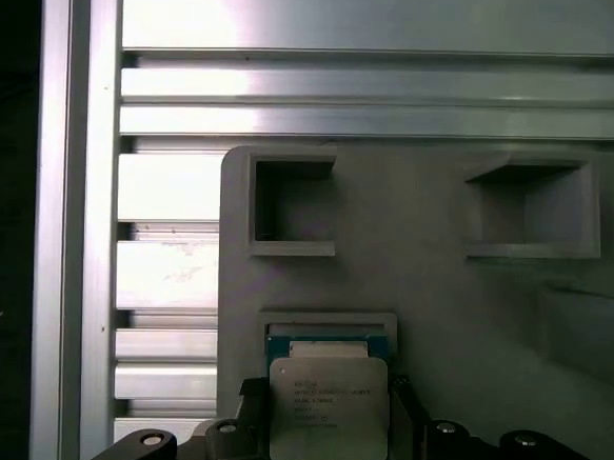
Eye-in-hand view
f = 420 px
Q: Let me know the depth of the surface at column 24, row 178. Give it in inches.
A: 39.6 inches
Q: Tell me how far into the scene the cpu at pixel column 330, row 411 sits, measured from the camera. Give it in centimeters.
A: 14.7 centimeters
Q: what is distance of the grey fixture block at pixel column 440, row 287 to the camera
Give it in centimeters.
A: 18.5 centimeters
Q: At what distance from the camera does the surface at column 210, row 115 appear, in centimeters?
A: 19.2 centimeters
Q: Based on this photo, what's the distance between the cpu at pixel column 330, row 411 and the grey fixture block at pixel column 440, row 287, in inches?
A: 2.9 inches
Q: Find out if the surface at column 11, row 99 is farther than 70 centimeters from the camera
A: Yes
